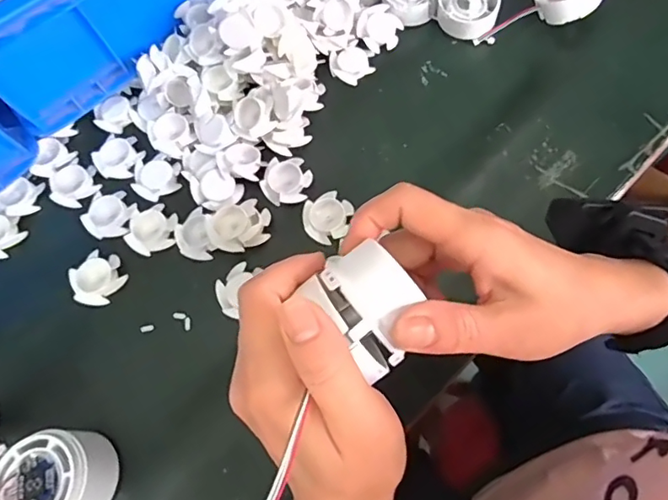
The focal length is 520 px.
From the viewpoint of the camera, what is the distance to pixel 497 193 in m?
0.408

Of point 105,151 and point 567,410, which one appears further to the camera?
point 567,410

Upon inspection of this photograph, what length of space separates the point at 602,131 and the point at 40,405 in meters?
0.505

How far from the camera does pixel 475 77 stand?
17.72 inches

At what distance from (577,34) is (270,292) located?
41.0cm

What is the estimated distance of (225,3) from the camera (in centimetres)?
41.2

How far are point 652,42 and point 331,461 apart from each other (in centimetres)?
45.2

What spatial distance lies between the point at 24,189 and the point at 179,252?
6.10 inches

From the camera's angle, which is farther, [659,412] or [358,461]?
[659,412]

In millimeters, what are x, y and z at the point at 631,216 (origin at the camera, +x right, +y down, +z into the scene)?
(170, -20, 283)

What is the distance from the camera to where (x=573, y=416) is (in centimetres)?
51.2

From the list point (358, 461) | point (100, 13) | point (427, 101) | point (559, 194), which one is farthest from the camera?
point (100, 13)

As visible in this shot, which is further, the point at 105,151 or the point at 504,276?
the point at 105,151

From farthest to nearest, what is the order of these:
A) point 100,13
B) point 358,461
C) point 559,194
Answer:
point 100,13 > point 559,194 > point 358,461

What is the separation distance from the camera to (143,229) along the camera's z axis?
1.428 ft

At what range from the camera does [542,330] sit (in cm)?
22.8

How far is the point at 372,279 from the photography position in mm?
224

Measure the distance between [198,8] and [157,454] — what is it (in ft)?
1.189

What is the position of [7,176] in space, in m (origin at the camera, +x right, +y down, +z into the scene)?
(-0.277, -0.066, 0.456)

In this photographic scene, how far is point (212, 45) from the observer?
436 millimetres

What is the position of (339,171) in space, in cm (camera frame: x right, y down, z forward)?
(0.6, -6.9, 43.4)

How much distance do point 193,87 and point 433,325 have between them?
0.309m

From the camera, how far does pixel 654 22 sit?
431mm
